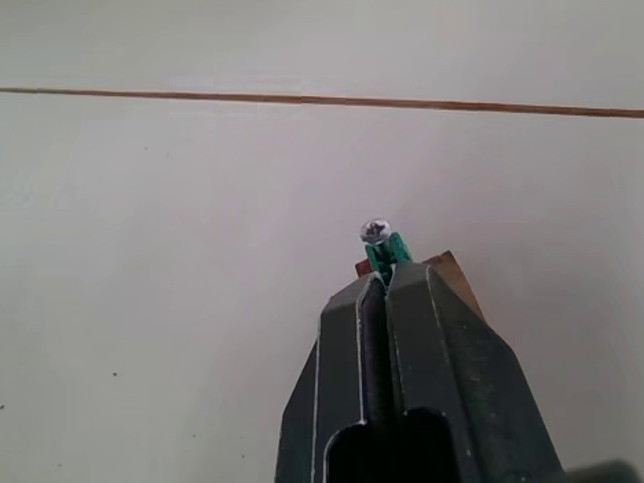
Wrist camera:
- Please report the distance between the lens and the spot at (480,302). Tell me briefly.
- The spot at (480,302) sits about 11.0 cm away.
- How far does the camera sit from the screw located at (376,234)? Tell me briefly.
- Around 9.8 cm.
- Which has more distance from the camera: the spot at (591,303) or the spot at (348,124)? Tell me briefly.
- the spot at (348,124)
- Determine whether the spot at (381,352) is positioned farther from the camera than the spot at (135,449). Reply YES or NO.
- NO
- Distance, the spot at (135,449) to the screw located at (376,234)? Tell me briefly.
- About 7.7 cm, straight-line.
- how far apart the spot at (348,124) and the spot at (322,463)
Tell me briefly.
- Straight line: 11.3 cm.
- What is the depth value of the spot at (494,368)? Tell me briefly.
- 6.5 cm, roughly.
